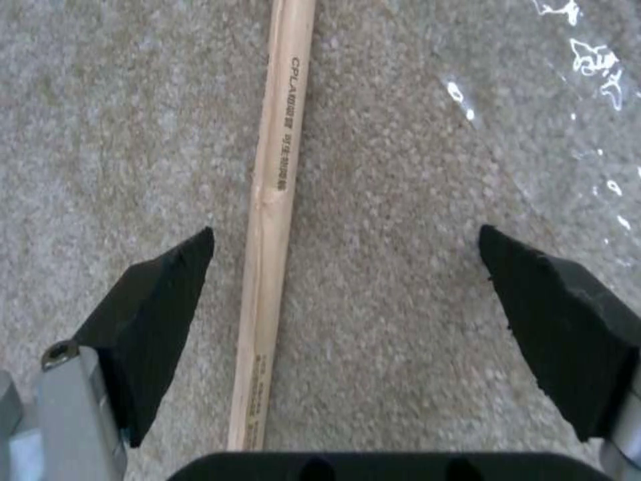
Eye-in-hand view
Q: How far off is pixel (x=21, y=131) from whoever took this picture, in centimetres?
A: ~15.4 centimetres.
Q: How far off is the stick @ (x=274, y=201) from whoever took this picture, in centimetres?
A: ~12.0 centimetres.
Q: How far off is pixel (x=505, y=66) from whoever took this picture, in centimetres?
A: ~11.3 centimetres.
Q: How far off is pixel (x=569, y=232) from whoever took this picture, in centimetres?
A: ~11.3 centimetres.
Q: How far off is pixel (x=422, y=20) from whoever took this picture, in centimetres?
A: ~11.8 centimetres.
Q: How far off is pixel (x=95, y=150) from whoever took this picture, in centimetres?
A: ~14.7 centimetres.
